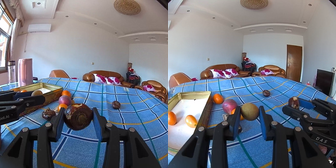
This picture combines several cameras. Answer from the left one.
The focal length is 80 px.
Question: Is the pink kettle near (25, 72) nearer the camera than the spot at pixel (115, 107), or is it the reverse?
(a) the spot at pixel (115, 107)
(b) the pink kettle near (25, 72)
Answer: (a)

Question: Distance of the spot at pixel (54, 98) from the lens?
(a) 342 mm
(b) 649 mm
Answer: (a)

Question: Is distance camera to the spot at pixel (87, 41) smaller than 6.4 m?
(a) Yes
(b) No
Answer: (a)

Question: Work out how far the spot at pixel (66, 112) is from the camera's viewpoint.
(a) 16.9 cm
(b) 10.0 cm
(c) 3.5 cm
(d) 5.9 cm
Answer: (b)

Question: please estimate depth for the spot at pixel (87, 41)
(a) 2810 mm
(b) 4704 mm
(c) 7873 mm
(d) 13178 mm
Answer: (a)

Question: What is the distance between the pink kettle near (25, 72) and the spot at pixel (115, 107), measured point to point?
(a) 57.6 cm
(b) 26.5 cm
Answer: (a)

